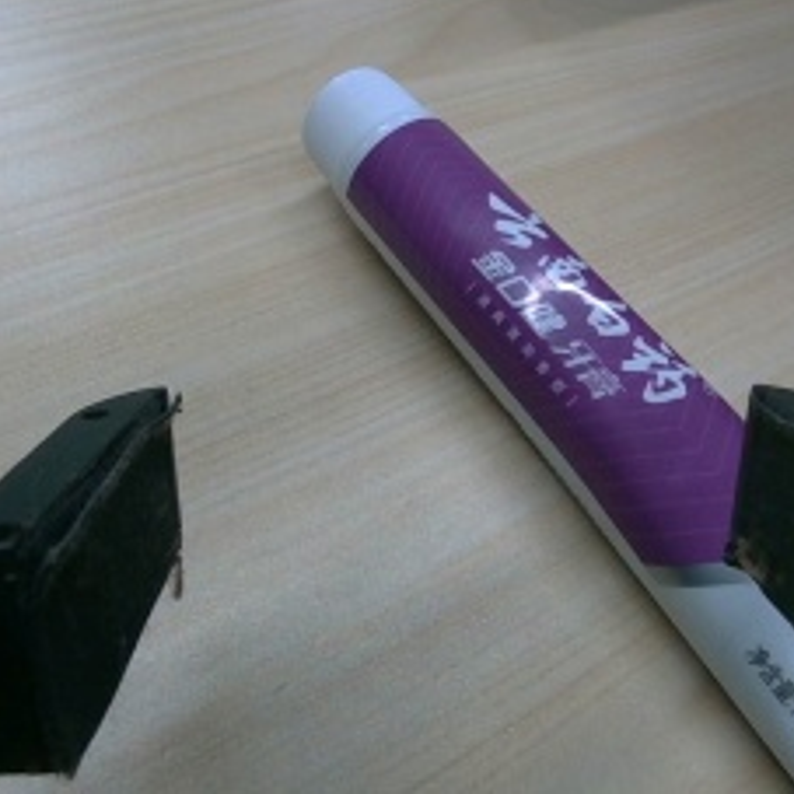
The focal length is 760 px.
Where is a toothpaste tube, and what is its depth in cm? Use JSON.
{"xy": [631, 428], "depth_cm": 13.4}
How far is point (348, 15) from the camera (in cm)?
24.1
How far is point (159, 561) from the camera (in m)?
0.091
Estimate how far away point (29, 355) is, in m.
0.153
